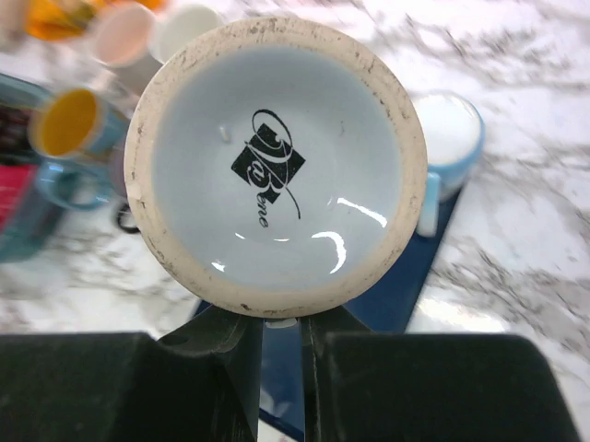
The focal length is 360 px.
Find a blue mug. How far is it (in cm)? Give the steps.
Location: (75, 131)
Edge pixels: (59, 205), (87, 89)
Apparent span = √((87 - 59)² + (205 - 89)²) = 119 px
True span ≈ 13.2 cm
Distance = focal length × true span / apparent span = 360 × 13.2 / 119 = 39.9 cm
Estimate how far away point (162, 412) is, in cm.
4.3
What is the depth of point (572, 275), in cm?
34.9
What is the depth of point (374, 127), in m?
0.079
